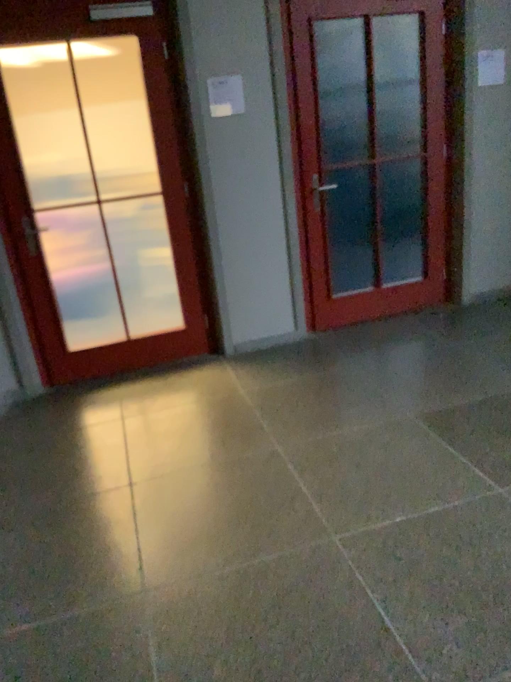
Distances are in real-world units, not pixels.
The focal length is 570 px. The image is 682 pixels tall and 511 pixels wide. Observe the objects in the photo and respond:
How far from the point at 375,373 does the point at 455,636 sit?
6.05 feet

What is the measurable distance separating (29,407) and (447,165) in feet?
10.5

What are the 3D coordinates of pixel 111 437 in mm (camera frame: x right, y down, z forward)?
(-740, 537, 2982)

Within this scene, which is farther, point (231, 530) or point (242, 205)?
point (242, 205)

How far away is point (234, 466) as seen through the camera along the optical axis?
8.51 feet

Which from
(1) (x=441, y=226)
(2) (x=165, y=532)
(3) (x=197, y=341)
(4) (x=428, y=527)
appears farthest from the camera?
(1) (x=441, y=226)

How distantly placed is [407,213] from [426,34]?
114 centimetres

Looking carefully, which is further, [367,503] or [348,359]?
[348,359]

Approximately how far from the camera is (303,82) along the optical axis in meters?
3.58

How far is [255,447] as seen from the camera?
2.73 metres

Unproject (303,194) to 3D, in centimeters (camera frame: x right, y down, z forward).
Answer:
(32, -92, 378)

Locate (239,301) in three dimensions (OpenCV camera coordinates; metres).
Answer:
(-0.10, -0.22, 3.82)

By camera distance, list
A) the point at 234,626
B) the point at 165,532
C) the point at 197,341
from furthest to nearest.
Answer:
the point at 197,341 > the point at 165,532 > the point at 234,626

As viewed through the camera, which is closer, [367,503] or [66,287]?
[367,503]

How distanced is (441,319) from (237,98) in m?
2.04

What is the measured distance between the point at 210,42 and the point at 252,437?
224cm

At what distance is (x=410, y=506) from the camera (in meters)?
2.19

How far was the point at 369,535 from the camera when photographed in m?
2.05

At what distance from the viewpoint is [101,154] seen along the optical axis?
340 cm

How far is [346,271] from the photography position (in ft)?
13.4

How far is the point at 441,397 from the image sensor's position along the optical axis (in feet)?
9.78

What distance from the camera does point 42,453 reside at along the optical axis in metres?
2.90

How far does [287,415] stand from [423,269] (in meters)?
1.86
